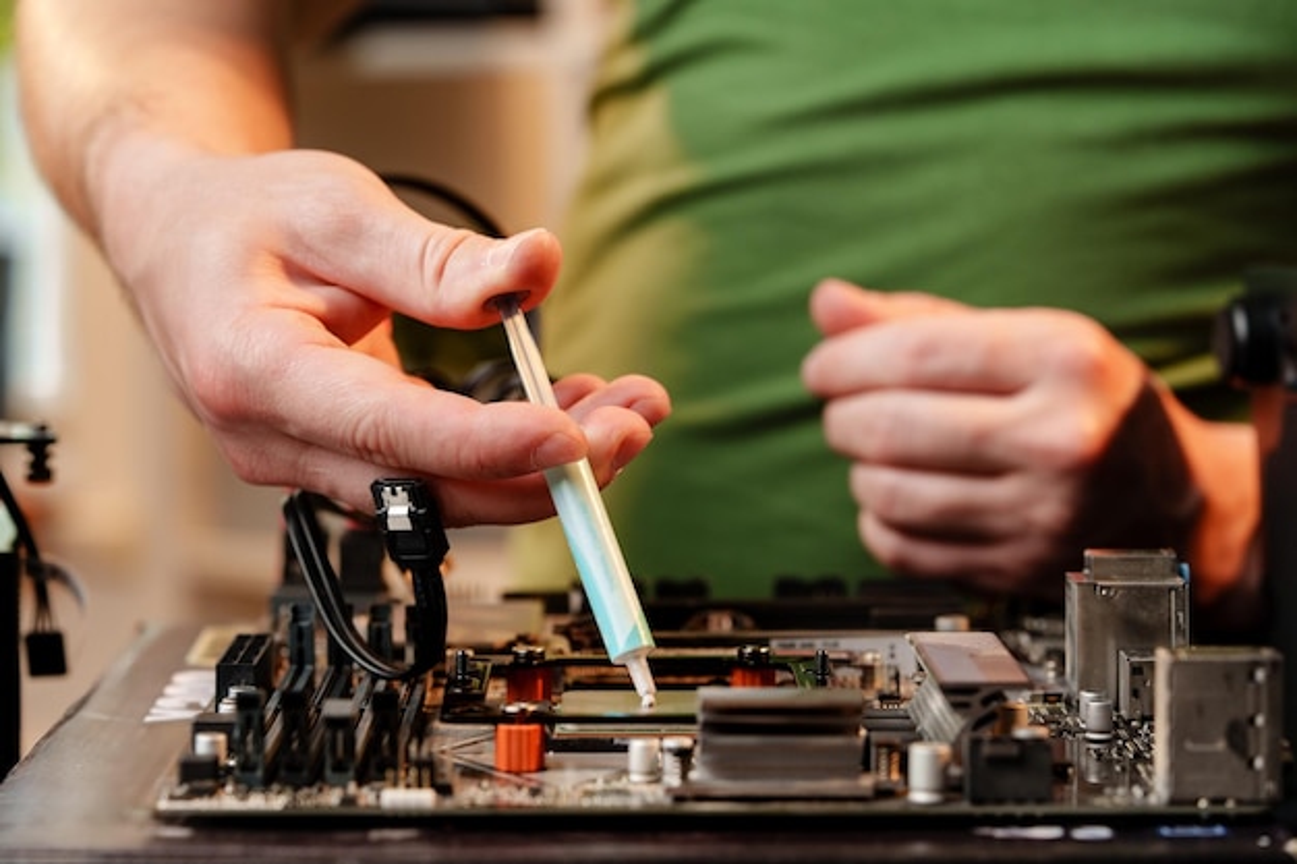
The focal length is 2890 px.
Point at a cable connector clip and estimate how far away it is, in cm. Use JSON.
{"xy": [409, 523], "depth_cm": 63.9}
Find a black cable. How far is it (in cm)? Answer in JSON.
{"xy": [338, 606], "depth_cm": 67.5}
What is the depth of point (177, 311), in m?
0.694
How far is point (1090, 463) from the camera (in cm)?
83.5
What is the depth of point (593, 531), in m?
0.634
